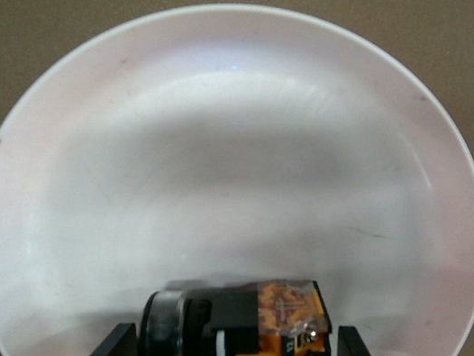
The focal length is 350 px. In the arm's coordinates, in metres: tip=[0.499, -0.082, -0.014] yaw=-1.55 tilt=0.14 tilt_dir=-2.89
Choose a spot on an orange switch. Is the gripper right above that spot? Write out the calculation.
Orange switch: pixel (244, 342)
Where the gripper would land: (240, 335)
Gap right in the picture ≈ 0.003 m
Gap up in the picture ≈ 0.027 m
Picture right, in the arm's axes = (cos(yaw), sin(yaw)) = (cos(-1.55), sin(-1.55)) = (0.021, -1.000)
Picture up, in the arm's axes = (-sin(yaw), cos(yaw)) = (1.000, 0.021)
Move = gap right · picture right + gap up · picture up = 0.003 · (0.021, -1.000) + 0.027 · (1.000, 0.021) = (0.027, -0.002) m
Goal = tip + move = (0.499, -0.082) + (0.027, -0.002) = (0.526, -0.084) m
Length of the move = √(0.027² + (-0.002)²) = 0.027 m
Lined up (within 0.02 m)? 0.027 ≥ 0.02, so no
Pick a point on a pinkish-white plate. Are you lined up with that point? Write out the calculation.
Pinkish-white plate: pixel (235, 124)
Where the gripper would land: (240, 335)
Gap right in the picture ≈ 0.001 m
Gap up in the picture ≈ 0.096 m
Picture right, in the arm's axes = (cos(yaw), sin(yaw)) = (cos(-1.55), sin(-1.55)) = (0.021, -1.000)
Picture up, in the arm's axes = (-sin(yaw), cos(yaw)) = (1.000, 0.021)
Move = gap right · picture right + gap up · picture up = 0.001 · (0.021, -1.000) + 0.096 · (1.000, 0.021) = (0.096, 0.001) m
Goal = tip + move = (0.499, -0.082) + (0.096, 0.001) = (0.595, -0.081) m
Length of the move = √(0.096² + 0.001²) = 0.096 m
Lined up (within 0.02 m)? 0.096 ≥ 0.02, so no
